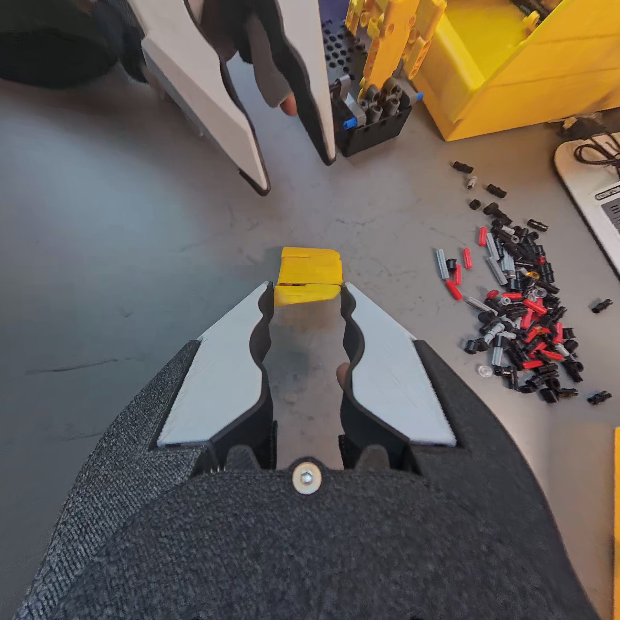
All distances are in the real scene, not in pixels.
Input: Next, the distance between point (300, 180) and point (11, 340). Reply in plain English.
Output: Around 0.204 m.
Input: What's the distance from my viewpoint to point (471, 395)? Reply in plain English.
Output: It's about 0.073 m away.
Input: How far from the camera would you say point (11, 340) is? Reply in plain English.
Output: Maybe 0.144 m.
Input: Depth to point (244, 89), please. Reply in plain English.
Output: 0.213 m from the camera.
